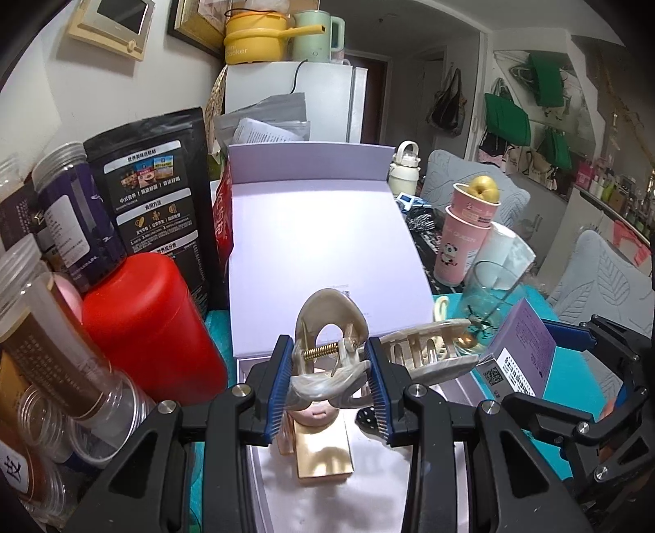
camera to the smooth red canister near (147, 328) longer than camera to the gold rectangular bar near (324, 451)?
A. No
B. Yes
A
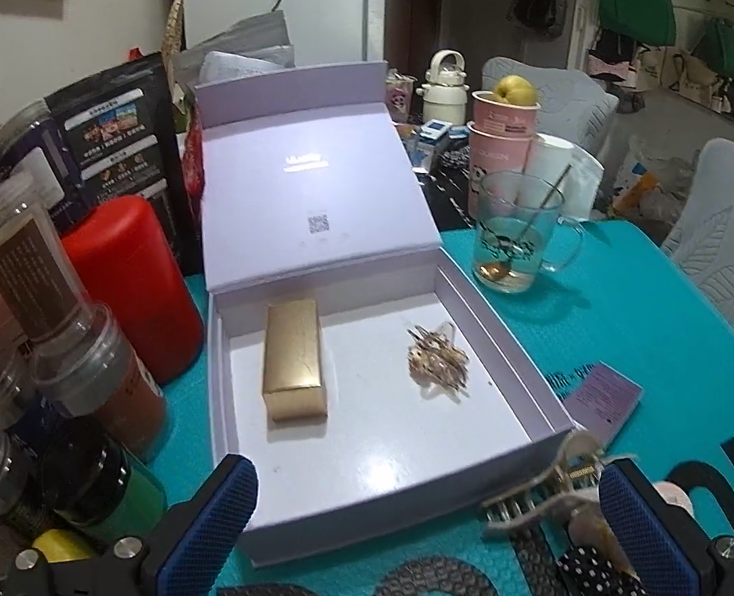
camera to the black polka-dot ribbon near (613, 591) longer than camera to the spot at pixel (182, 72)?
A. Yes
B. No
B
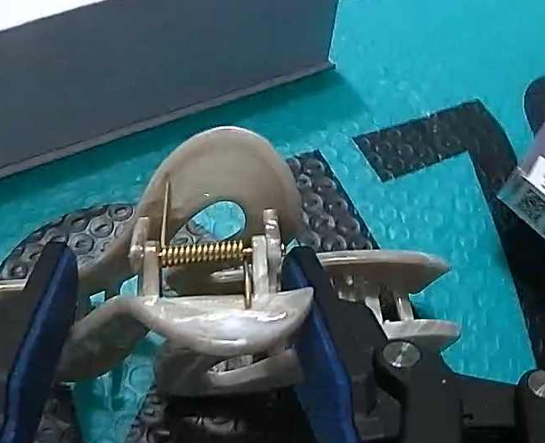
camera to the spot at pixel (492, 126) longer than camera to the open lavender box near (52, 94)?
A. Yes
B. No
A
